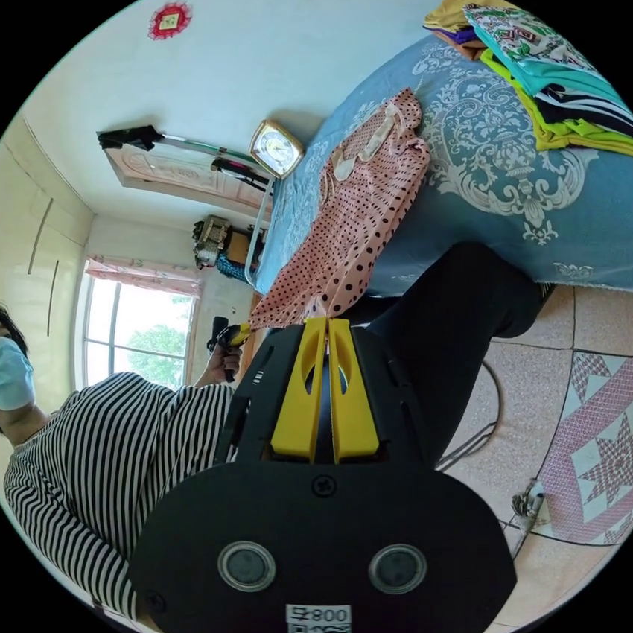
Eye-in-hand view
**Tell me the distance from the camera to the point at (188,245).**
3.70 m

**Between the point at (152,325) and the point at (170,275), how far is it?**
1.16 m

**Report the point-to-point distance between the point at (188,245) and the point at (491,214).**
4.68 m

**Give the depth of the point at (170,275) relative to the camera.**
3.56 m

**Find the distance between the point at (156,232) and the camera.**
3.38 m

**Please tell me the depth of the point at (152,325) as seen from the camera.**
3.65 m

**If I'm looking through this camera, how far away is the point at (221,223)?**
3.12 m

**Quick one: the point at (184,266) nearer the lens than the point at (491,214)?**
nope

